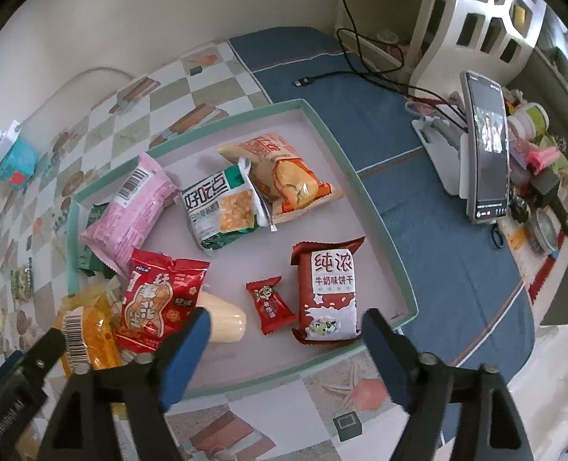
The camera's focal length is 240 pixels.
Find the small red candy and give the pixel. (270,306)
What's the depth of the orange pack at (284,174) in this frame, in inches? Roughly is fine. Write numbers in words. seven inches
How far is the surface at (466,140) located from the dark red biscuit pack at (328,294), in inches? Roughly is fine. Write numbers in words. eight inches
